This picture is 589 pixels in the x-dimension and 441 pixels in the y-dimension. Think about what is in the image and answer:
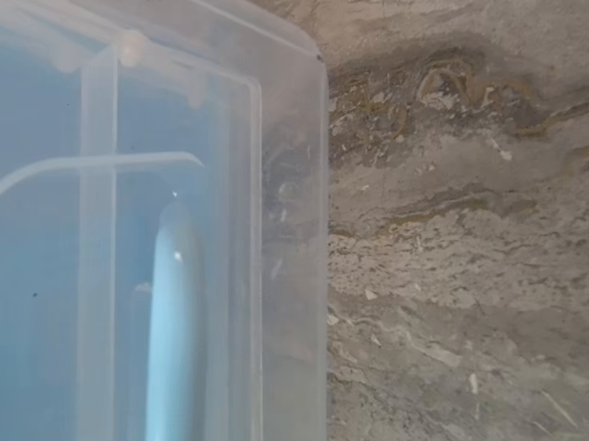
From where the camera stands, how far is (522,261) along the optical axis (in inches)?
7.61

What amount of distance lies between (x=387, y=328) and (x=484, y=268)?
0.134ft

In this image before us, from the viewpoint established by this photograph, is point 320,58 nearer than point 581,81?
No

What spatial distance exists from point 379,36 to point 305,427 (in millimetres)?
168

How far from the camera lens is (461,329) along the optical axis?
195mm

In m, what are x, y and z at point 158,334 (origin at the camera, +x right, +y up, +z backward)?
(-0.021, -0.016, -0.065)

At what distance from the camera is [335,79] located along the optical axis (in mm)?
229

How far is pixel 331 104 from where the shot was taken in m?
0.227

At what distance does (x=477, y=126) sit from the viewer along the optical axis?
206 millimetres

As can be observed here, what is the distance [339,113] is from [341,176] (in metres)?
0.029

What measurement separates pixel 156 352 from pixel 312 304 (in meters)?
0.151

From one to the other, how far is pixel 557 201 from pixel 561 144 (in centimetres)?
2.0

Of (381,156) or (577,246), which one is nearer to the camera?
(577,246)

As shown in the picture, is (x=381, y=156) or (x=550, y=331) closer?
(x=550, y=331)

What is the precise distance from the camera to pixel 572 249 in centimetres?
19.0

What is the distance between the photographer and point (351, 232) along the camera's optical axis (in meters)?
0.214

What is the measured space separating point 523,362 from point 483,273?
0.101ft

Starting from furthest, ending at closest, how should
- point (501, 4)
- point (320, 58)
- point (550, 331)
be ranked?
point (320, 58) → point (501, 4) → point (550, 331)

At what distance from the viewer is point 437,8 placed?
0.219 m

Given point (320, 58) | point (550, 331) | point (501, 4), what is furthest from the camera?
point (320, 58)

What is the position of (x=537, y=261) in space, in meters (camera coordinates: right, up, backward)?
(0.080, -0.014, -0.192)

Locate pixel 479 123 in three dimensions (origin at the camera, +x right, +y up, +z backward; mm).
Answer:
(67, 36, -206)

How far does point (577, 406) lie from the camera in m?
0.182
